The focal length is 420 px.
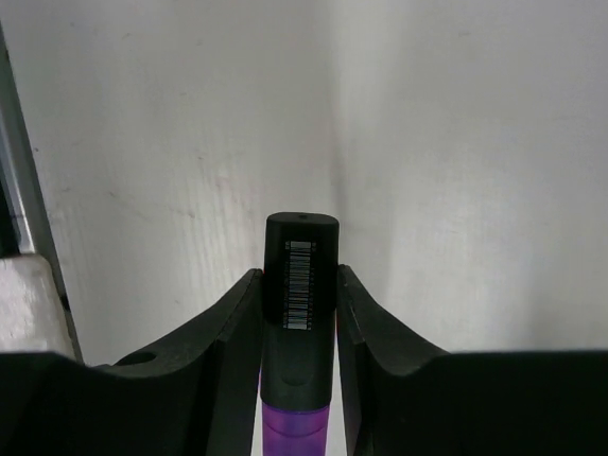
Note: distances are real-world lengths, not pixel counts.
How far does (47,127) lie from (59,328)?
0.366 ft

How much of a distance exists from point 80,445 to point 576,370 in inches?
1.68

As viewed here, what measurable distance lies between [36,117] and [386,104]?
168 millimetres

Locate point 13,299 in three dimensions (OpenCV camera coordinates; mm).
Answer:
(-163, 40, 238)

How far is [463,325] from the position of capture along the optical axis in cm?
20.5

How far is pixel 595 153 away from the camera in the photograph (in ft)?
0.565

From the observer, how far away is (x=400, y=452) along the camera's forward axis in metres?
0.049

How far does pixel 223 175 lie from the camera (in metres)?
0.200

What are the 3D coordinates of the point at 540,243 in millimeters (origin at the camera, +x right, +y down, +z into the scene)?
(108, 7, 187)

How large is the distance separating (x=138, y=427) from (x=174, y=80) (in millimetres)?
172

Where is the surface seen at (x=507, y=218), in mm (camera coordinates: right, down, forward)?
(92, -4, 186)

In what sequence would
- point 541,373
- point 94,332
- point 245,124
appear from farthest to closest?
1. point 94,332
2. point 245,124
3. point 541,373

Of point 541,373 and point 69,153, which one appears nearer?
point 541,373

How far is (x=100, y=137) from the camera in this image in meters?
0.204

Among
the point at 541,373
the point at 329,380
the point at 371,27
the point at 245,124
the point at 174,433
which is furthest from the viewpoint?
the point at 245,124

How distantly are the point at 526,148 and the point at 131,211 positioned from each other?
18.8 centimetres

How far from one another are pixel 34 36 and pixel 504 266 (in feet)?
0.797

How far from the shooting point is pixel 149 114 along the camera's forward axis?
0.645ft

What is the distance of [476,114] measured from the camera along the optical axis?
17.5 cm

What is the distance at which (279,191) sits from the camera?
19.8cm

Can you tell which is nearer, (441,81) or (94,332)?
(441,81)

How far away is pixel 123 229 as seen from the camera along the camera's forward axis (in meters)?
0.217

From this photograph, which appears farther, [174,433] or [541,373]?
[174,433]
